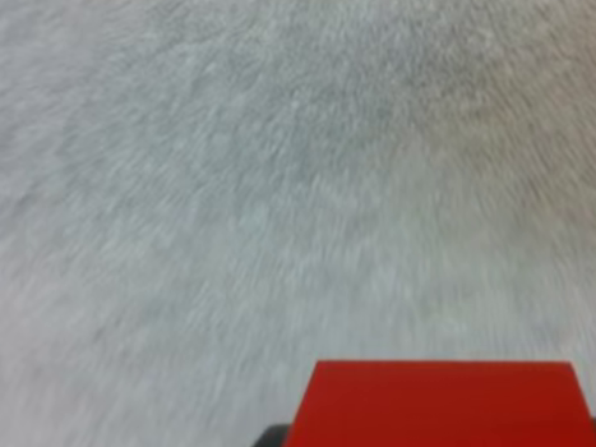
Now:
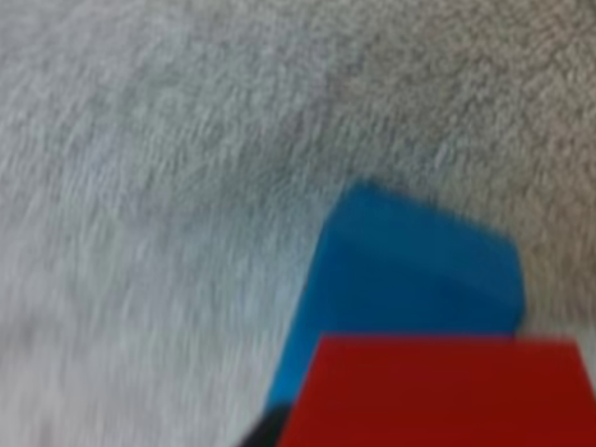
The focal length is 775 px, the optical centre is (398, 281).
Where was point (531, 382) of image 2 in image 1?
on the gripper
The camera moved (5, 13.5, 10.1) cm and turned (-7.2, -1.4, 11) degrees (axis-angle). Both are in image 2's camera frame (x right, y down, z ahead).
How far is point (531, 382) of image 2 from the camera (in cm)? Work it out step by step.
In image 1: it moves with the camera, so can't triangulate
Depth by eye ≈ 11.2 cm
